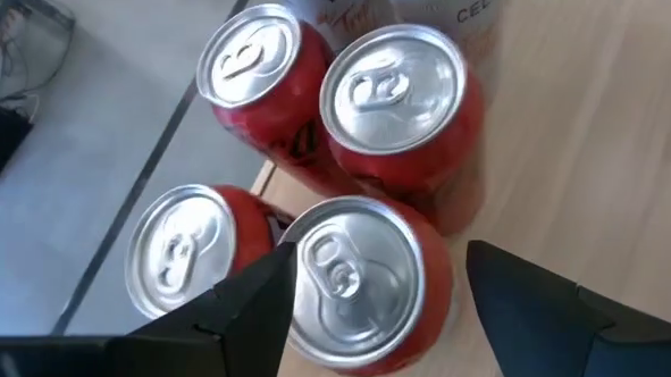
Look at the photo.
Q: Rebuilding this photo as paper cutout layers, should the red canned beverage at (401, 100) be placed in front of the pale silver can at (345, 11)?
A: yes
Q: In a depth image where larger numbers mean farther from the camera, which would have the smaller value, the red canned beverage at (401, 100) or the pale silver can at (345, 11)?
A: the red canned beverage
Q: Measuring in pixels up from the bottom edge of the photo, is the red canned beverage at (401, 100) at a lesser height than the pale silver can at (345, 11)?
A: yes
